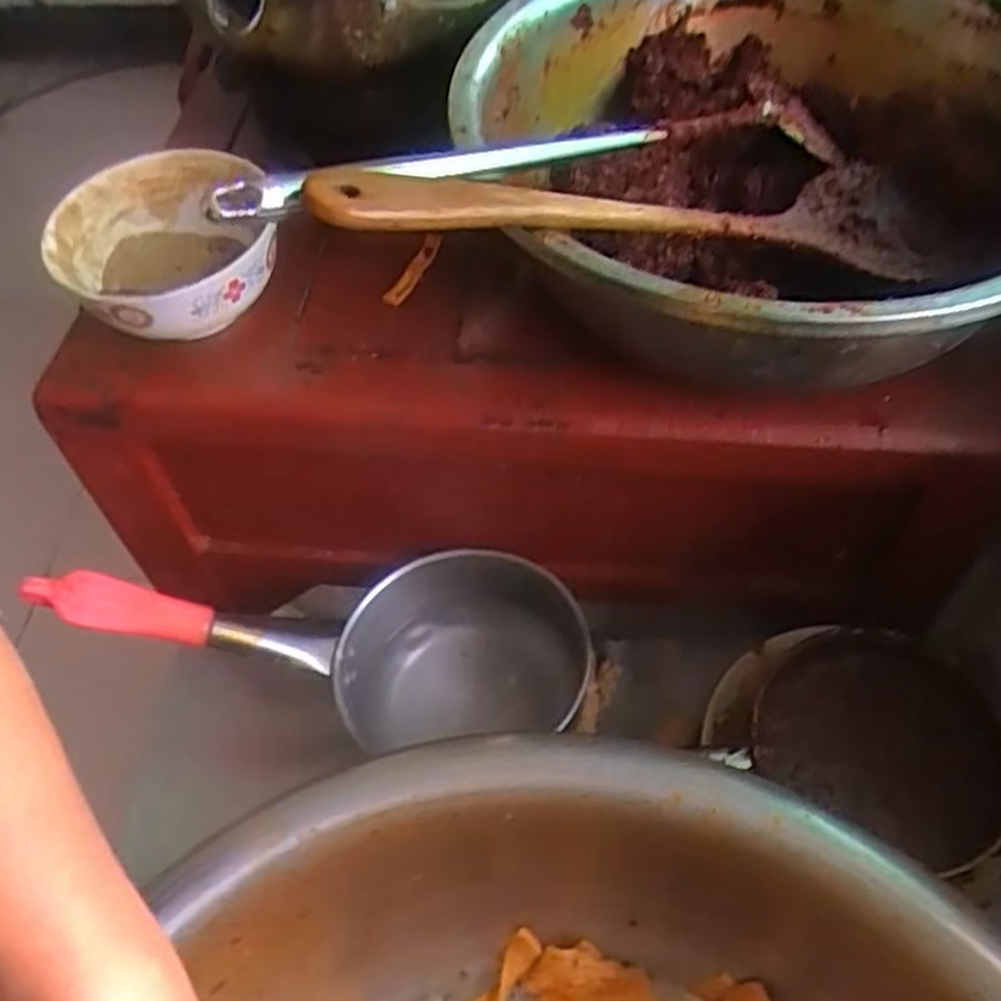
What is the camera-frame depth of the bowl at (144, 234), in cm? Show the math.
Opposite edges: (40, 240), (277, 240)
Physical size across the line of sight: about 14.1 cm
Apparent size = 277 - 40 = 237 px
Focal length: about 910 px
Distance = focal length * physical size / apparent size = 910 * 14.1 / 237 = 54.1 cm
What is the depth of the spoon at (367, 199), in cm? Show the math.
Opposite edges: (309, 174), (904, 231)
Physical size across the line of sight: about 29.5 cm
Apparent size = sqrt((904 - 309)^2 + (231 - 174)^2) = 598 px
Distance = focal length * physical size / apparent size = 910 * 29.5 / 598 = 44.9 cm
